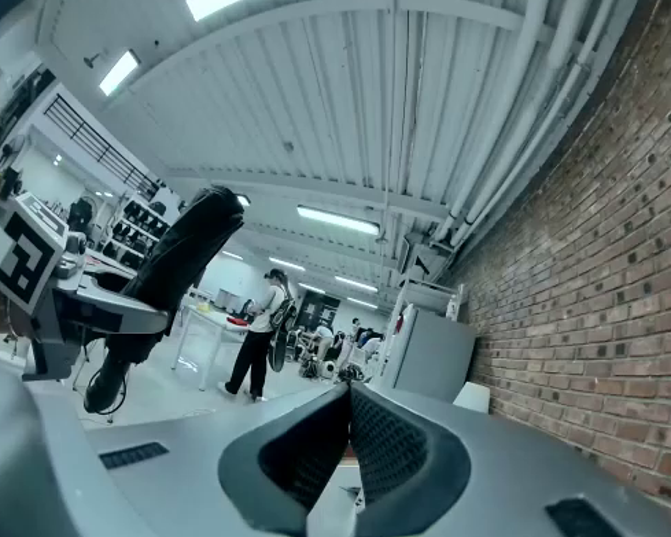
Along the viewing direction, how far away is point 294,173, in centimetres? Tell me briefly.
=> Measured from the camera, point 294,173 is 269.5 centimetres away.
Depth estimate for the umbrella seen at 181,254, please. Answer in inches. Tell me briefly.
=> The umbrella seen at 181,254 has a depth from the camera of 7.6 inches.
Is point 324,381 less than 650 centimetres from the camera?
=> Yes
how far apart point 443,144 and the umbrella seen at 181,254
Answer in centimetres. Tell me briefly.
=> The direct distance between point 443,144 and the umbrella seen at 181,254 works out to 202.6 centimetres.
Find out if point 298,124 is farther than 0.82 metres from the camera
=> Yes
